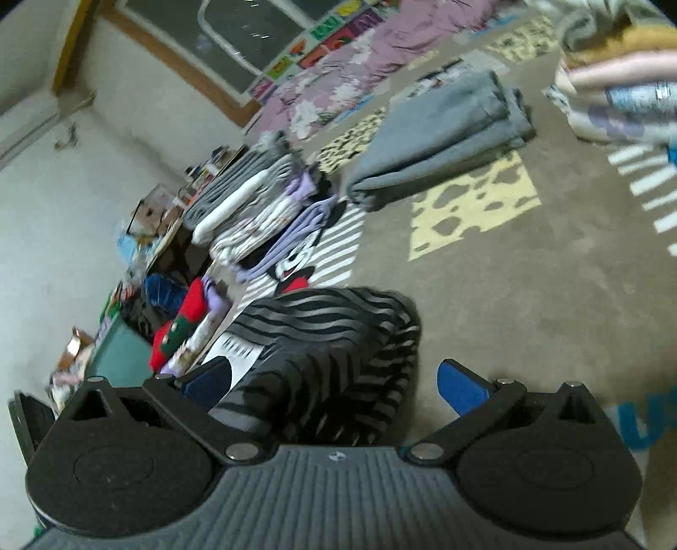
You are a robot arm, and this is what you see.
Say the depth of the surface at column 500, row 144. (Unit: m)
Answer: about 0.270 metres
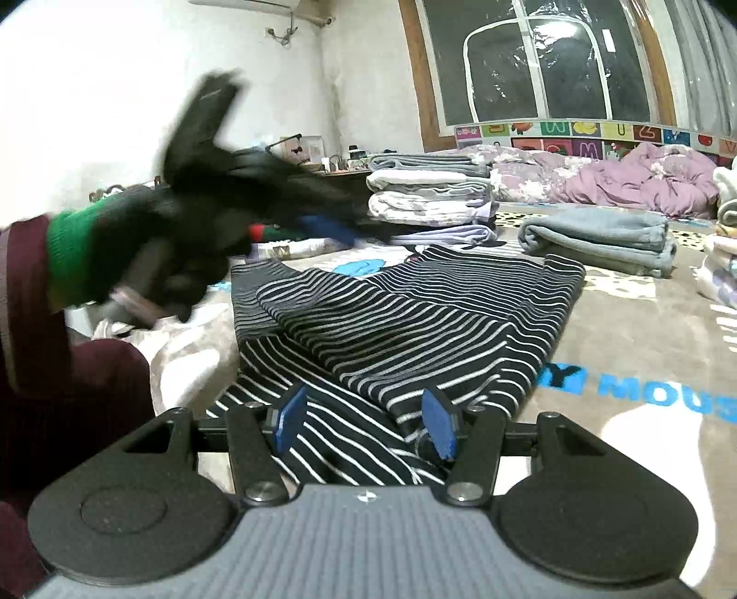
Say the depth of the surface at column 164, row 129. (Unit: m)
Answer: about 1.419 metres
